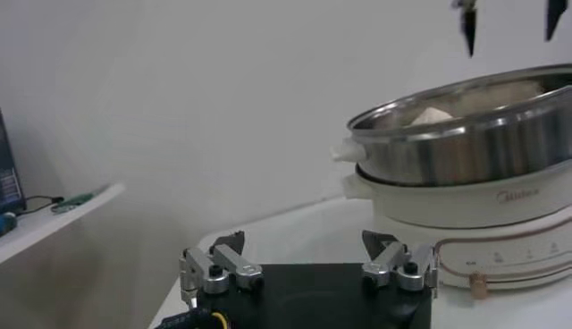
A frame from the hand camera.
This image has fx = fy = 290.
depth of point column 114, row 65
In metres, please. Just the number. 0.683
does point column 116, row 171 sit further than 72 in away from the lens No.
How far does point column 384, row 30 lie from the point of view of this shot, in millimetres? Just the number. 669
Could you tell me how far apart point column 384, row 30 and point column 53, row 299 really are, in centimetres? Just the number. 116.1
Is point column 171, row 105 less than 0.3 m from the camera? No.
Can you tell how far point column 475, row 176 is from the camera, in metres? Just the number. 0.301
